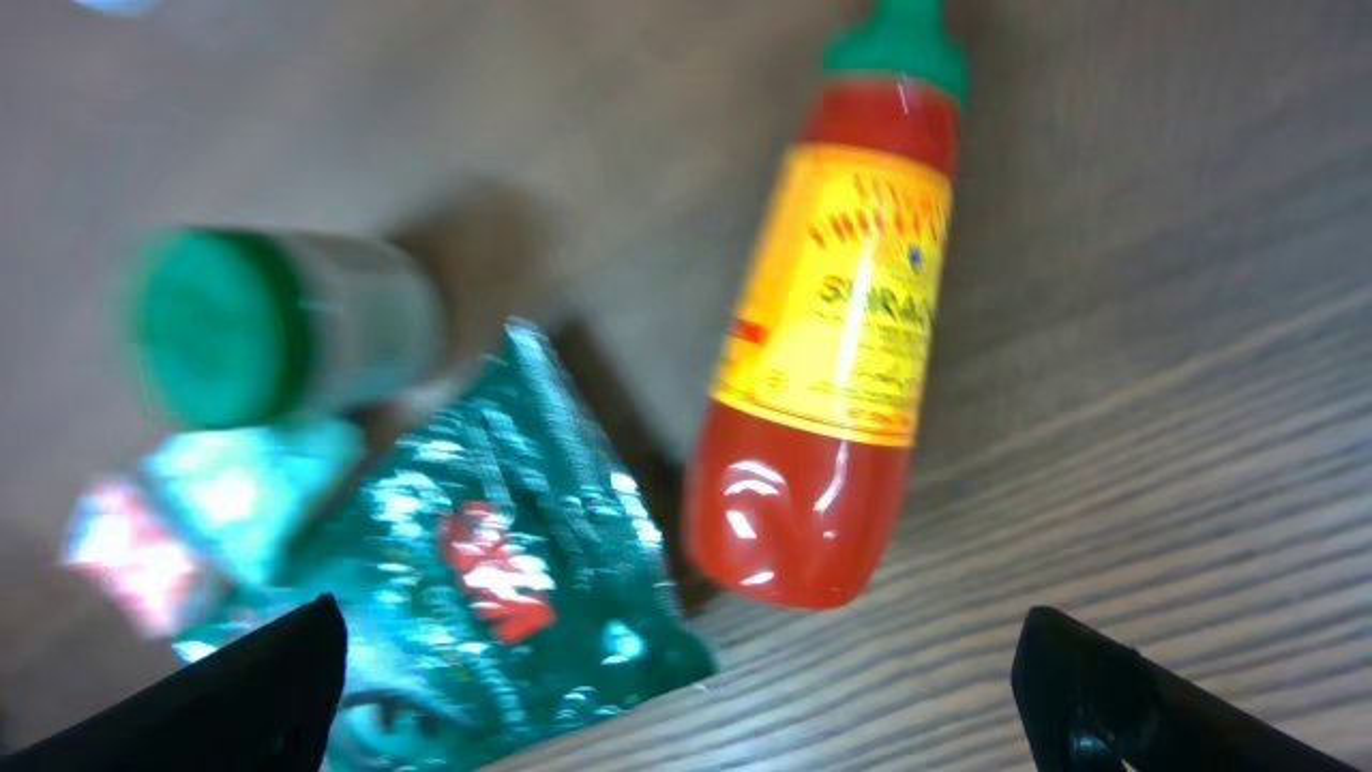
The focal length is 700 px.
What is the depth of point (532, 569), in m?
0.267
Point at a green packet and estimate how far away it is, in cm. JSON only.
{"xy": [487, 560], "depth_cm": 27.3}
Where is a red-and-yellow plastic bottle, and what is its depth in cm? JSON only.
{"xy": [811, 419], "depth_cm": 18.6}
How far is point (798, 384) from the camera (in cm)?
18.7
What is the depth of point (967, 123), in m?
0.214
